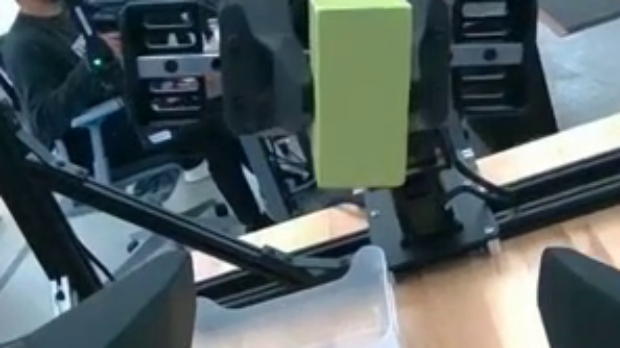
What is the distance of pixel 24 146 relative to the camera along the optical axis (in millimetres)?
627

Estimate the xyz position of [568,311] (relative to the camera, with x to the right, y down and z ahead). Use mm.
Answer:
(37, 20, 97)

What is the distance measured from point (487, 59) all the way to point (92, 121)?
1.878 metres

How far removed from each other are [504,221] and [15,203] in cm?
47.0

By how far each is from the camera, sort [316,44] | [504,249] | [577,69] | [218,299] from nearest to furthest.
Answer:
[316,44] → [504,249] → [218,299] → [577,69]

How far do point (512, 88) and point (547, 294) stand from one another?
0.252 meters

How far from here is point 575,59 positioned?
3.353m

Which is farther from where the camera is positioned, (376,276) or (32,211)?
(32,211)

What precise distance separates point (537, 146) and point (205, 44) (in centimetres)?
55.5

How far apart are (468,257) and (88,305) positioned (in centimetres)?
60.3

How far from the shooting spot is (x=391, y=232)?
698mm

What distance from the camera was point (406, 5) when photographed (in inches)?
8.66

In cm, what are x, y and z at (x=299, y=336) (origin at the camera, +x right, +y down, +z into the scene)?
(-0.9, 14.6, 60.9)

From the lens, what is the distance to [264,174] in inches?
83.13

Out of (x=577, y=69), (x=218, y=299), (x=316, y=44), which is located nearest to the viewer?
(x=316, y=44)

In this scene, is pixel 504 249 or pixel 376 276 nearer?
pixel 376 276

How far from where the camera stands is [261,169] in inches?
83.00

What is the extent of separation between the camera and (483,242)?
2.099 ft

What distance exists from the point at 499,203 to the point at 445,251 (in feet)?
0.282

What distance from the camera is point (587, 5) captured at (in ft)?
12.891

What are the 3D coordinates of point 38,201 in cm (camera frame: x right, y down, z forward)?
(-25.9, 2.6, 64.7)

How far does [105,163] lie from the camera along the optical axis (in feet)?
6.900
